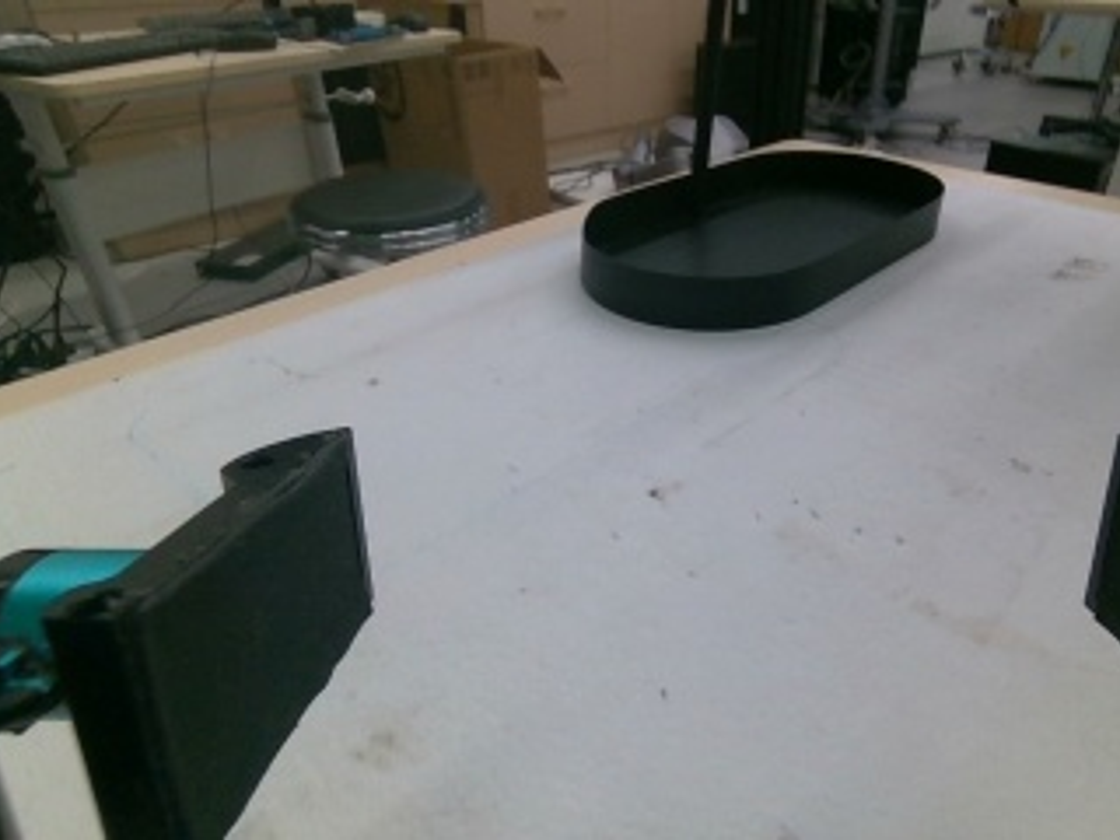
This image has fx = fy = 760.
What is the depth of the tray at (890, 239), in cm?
50.2
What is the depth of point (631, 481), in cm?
29.0
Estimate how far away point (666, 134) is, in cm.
285.9
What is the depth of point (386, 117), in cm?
210.9
